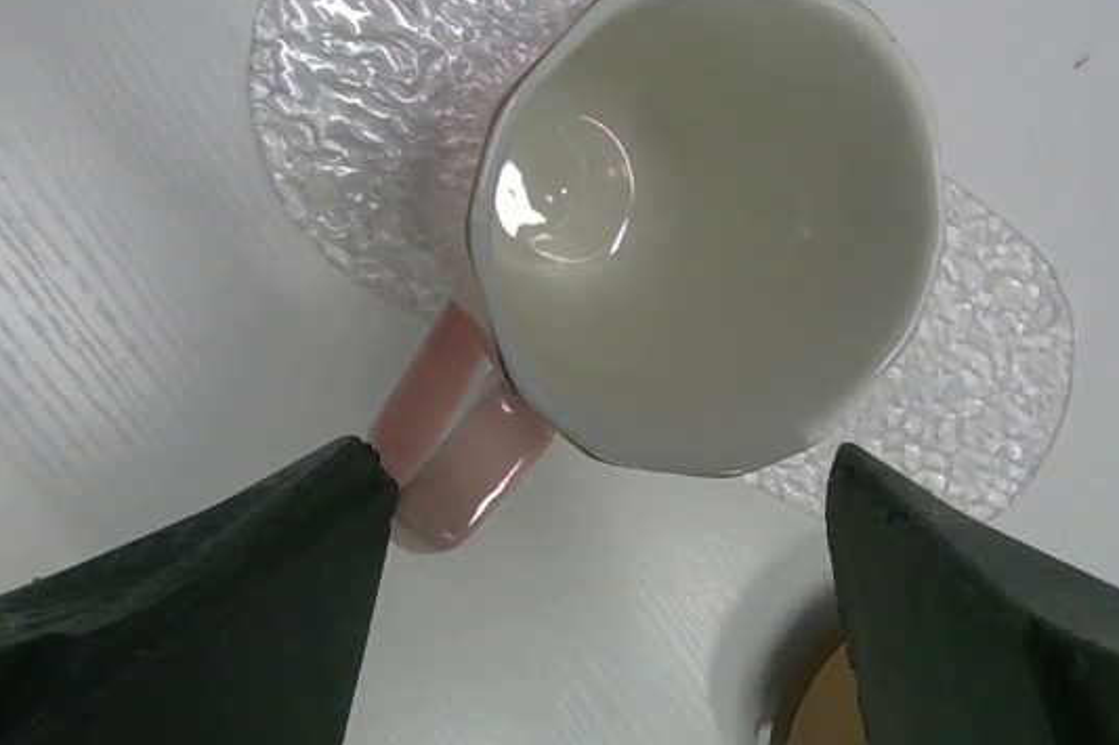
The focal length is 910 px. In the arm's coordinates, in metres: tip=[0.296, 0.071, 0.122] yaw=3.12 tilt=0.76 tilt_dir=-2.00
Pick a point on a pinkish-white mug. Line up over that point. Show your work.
Pinkish-white mug: at (628, 202)
Going straight down, the gripper lands at: (602, 455)
Gap right in the picture ~ 0.042 m
Gap up in the picture ~ 0.037 m
Picture right, in the arm's axes = (cos(yaw), sin(yaw)) = (cos(3.12), sin(3.12)) = (-1.000, 0.022)
Picture up, in the arm's axes = (-sin(yaw), cos(yaw)) = (-0.022, -1.000)
Move = gap right * picture right + gap up * picture up = 0.042 * (-1.000, 0.022) + 0.037 * (-0.022, -1.000) = (-0.043, -0.036) m
New position = tip + move = (0.296, 0.071) + (-0.043, -0.036) = (0.253, 0.035) m
Distance to move = sqrt((-0.043)**2 + (-0.036)**2) = 0.056 m
Lined up before the move (within 0.02 m)? 0.056 >= 0.02, so no
